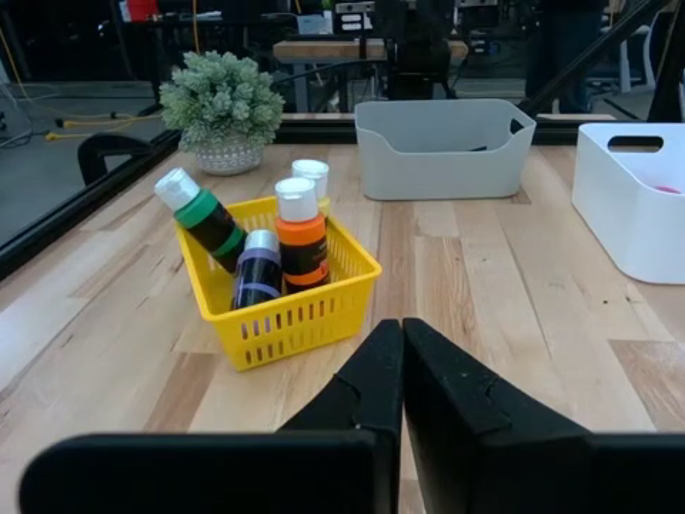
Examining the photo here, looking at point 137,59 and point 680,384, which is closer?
point 680,384

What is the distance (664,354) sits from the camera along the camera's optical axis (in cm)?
29.6

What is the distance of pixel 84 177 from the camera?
0.66 m

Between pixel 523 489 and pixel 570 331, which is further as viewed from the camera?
pixel 570 331

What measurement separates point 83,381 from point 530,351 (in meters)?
0.29

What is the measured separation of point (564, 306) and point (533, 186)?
24.5 cm

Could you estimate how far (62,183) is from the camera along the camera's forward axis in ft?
10.10

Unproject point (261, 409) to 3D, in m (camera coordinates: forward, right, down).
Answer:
(0.275, -0.047, 0.090)

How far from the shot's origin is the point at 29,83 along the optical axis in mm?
5108

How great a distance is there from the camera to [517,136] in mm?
477

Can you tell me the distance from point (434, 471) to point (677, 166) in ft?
1.77

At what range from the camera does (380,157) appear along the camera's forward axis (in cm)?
49.5

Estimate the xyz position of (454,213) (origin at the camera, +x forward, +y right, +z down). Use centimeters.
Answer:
(49.1, 12.1, -4.6)

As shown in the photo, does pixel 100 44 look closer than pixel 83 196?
No

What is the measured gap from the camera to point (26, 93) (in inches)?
196.05

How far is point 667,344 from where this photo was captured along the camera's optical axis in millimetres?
303

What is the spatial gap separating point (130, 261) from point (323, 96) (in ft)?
8.80
